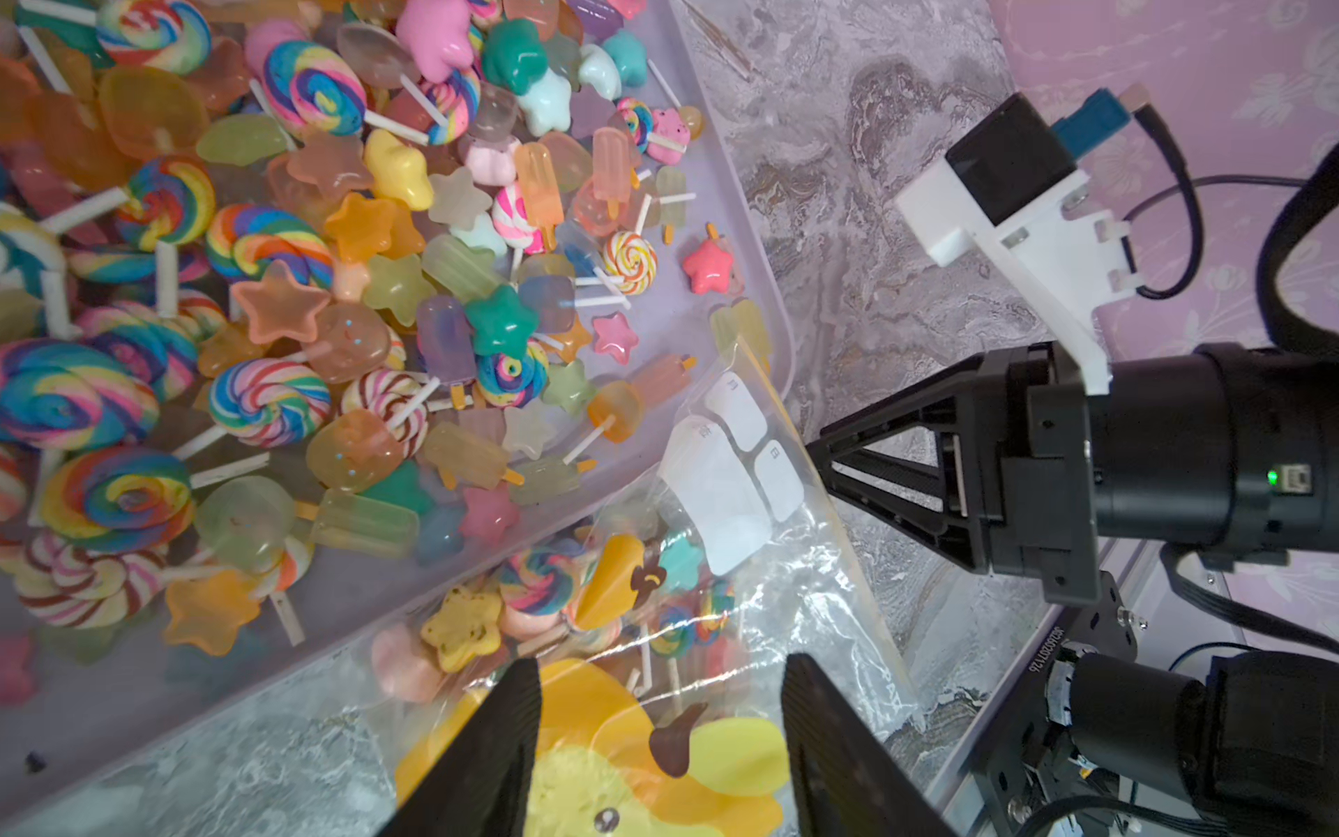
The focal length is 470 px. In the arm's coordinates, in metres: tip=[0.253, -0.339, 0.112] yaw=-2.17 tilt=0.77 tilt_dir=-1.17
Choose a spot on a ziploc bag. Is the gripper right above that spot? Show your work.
Ziploc bag: at (662, 605)
Where the gripper would land: (580, 615)
Offset right in the picture ≈ 0.028 m
Offset up in the picture ≈ 0.000 m
Picture right, in the arm's axes = (cos(yaw), sin(yaw)) = (cos(-2.17), sin(-2.17)) = (-0.564, -0.826)
Picture up, in the arm's axes = (-sin(yaw), cos(yaw)) = (0.826, -0.564)
Move = offset right × picture right + offset up × picture up = 0.028 × (-0.564, -0.826) + 0.000 × (0.826, -0.564) = (-0.016, -0.023) m
Goal = tip + move = (0.253, -0.339) + (-0.016, -0.023) = (0.237, -0.362) m
Distance to move = √((-0.016)² + (-0.023)²) = 0.028 m
Lined up (within 0.02 m)? 0.028 ≥ 0.02, so no
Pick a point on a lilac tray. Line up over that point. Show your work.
Lilac tray: at (114, 716)
Where the gripper would land: (580, 615)
Offset right in the picture ≈ -0.112 m
Offset up in the picture ≈ -0.020 m
Picture right, in the arm's axes = (cos(yaw), sin(yaw)) = (cos(-2.17), sin(-2.17)) = (-0.564, -0.826)
Picture up, in the arm's axes = (-sin(yaw), cos(yaw)) = (0.826, -0.564)
Move = offset right × picture right + offset up × picture up = -0.112 × (-0.564, -0.826) + (-0.020) × (0.826, -0.564) = (0.047, 0.104) m
Goal = tip + move = (0.253, -0.339) + (0.047, 0.104) = (0.300, -0.235) m
Distance to move = √(0.047² + 0.104²) = 0.114 m
Lined up before the move (within 0.02 m)? 0.114 ≥ 0.02, so no
